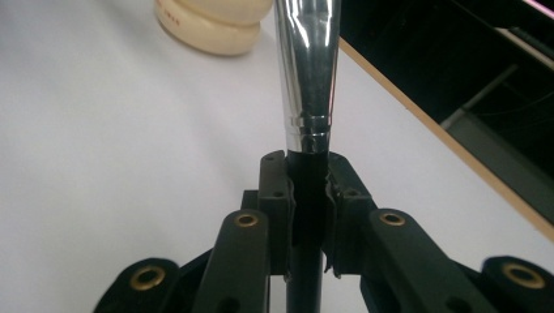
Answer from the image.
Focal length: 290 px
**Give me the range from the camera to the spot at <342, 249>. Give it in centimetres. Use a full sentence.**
The range from the camera to the spot at <342, 249> is 7.7 centimetres.

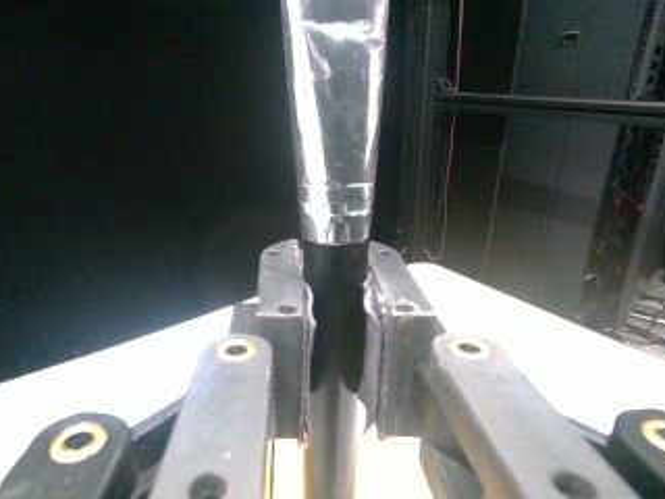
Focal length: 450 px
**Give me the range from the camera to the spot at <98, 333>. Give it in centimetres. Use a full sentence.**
The range from the camera to the spot at <98, 333> is 94.0 centimetres.

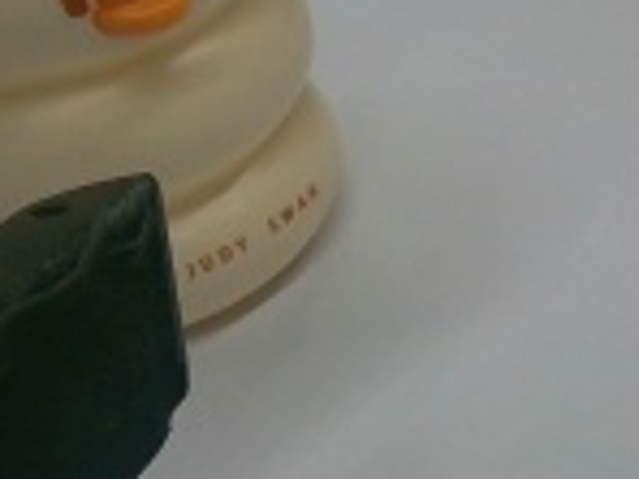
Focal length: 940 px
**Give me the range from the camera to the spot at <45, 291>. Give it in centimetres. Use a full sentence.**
The range from the camera to the spot at <45, 291> is 7.9 centimetres.

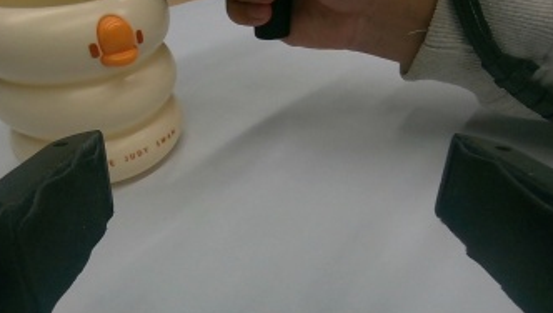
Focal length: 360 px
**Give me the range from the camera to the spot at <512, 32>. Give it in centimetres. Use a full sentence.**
The range from the camera to the spot at <512, 32> is 20.5 centimetres.

